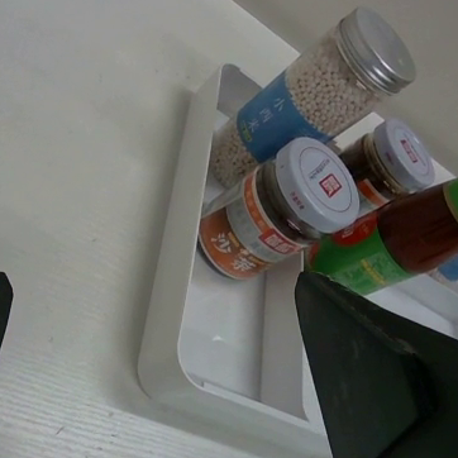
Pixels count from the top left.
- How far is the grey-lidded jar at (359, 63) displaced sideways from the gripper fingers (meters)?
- 0.119 meters to the right.
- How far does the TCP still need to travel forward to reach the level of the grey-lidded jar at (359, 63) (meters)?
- 0.176 meters.
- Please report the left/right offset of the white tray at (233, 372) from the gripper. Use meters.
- 0.047 meters to the right.
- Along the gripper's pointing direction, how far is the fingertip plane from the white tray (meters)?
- 0.047 meters.
